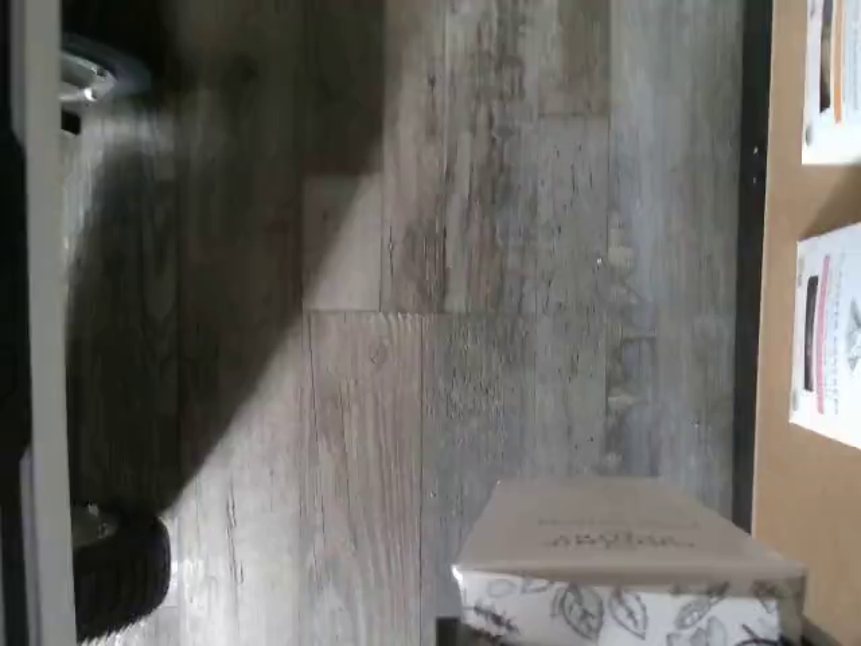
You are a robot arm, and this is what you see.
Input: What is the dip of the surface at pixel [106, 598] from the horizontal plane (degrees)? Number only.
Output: 87
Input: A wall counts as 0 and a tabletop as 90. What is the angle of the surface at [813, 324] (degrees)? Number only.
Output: 2
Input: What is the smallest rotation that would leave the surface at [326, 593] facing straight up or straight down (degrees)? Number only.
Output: 0
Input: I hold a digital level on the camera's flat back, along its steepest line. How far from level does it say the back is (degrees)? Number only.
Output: 6
